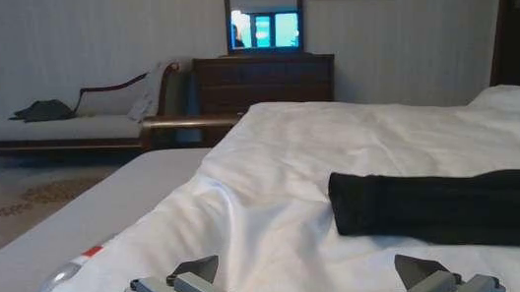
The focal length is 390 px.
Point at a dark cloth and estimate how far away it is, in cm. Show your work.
Position in the image: (42, 110)
Endpoints: (14, 113), (69, 108)
Apparent size = √((69 - 14)² + (113 - 108)²) = 55 px
Real size ≈ 48.0 cm
Distance = focal length · real size / apparent size = 390 · 48.0 / 55 = 340.4 cm
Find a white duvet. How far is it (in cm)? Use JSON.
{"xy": [255, 207], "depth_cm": 53.4}
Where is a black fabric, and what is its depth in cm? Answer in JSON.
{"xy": [515, 207], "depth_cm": 47.3}
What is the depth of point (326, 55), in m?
3.143
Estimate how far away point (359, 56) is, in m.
3.593
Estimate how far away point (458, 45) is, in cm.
357.2
